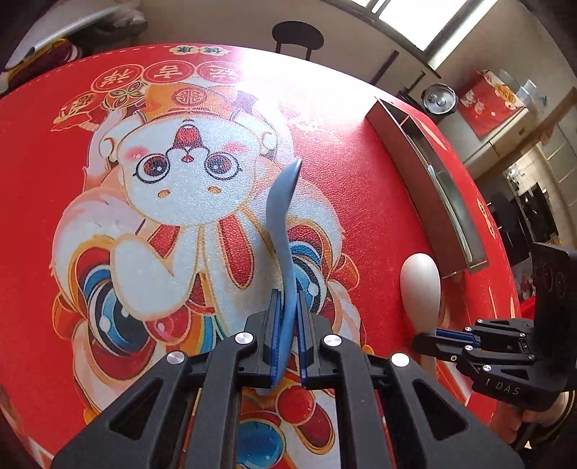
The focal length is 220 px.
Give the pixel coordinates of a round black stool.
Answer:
(297, 34)

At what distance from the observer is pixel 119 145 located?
13.0cm

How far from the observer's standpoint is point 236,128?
7.17 inches

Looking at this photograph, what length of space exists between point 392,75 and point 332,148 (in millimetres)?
1482

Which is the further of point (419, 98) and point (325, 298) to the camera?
point (419, 98)

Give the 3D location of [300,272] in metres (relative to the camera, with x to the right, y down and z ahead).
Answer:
(0.009, 0.021, 0.146)

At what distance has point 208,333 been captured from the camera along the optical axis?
10.8cm

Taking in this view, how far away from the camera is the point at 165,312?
10.4cm

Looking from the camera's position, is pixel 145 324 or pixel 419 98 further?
pixel 419 98

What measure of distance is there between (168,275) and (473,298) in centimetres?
35.8

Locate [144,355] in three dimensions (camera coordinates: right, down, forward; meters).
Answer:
(-0.076, 0.061, 0.089)

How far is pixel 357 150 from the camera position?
0.787ft

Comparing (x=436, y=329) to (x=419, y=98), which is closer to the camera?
(x=436, y=329)

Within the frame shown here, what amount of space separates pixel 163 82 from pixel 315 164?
205mm

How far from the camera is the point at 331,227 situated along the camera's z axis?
0.172 meters

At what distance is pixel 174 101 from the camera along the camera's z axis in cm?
17.1

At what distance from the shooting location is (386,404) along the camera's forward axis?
56 millimetres

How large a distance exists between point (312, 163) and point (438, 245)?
0.548 feet
